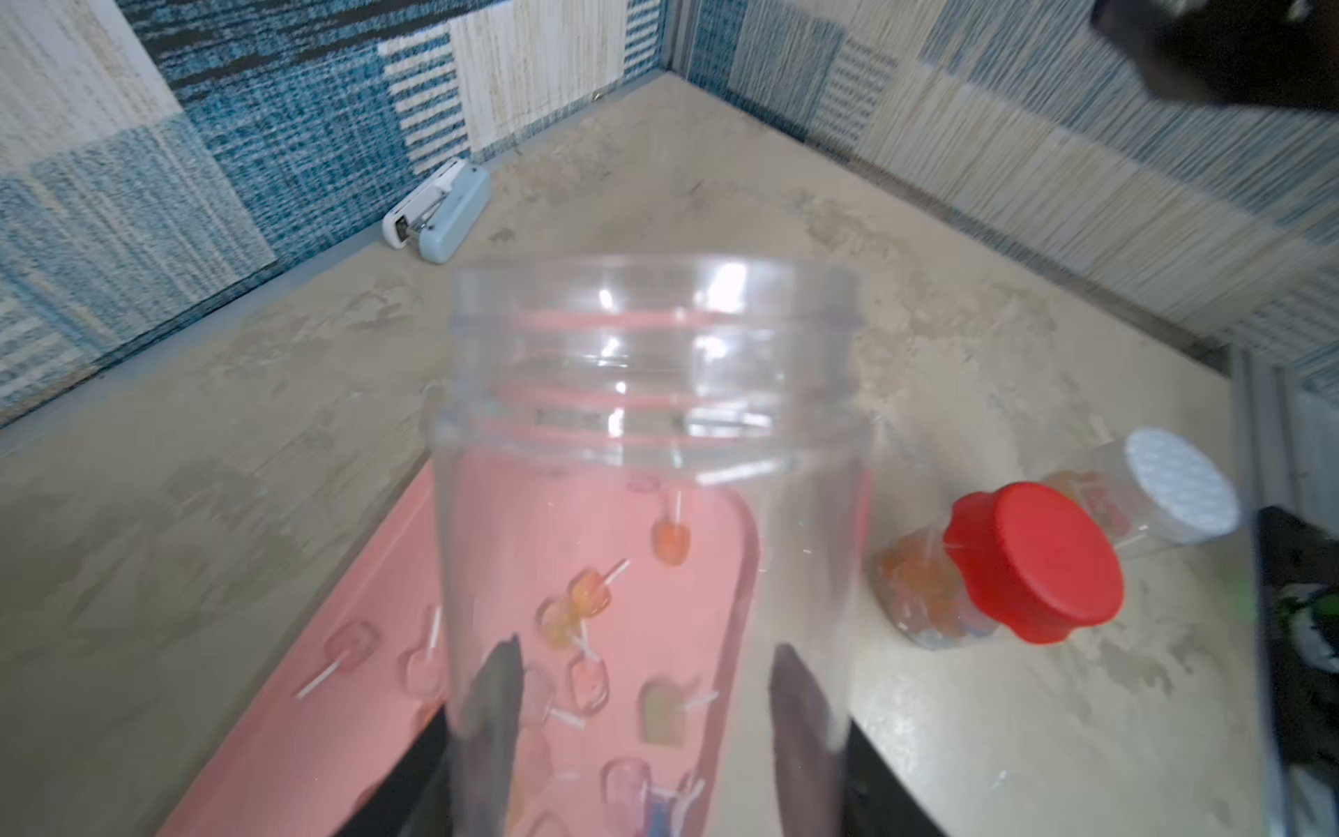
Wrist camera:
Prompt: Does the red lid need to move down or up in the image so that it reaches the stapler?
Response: Up

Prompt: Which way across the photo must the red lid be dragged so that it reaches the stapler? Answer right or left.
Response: Left

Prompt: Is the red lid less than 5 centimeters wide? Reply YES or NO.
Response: NO

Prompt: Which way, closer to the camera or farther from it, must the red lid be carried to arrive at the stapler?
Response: Farther

